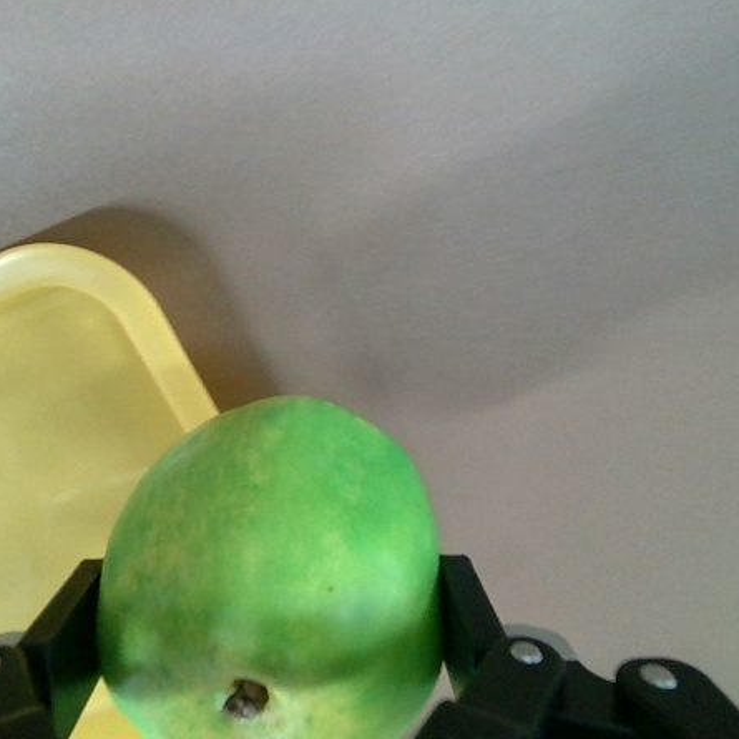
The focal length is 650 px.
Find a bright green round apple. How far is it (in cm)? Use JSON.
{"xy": [271, 597], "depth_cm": 11.9}
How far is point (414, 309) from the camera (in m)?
0.250
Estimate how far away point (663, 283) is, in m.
0.248
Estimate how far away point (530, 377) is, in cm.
26.5
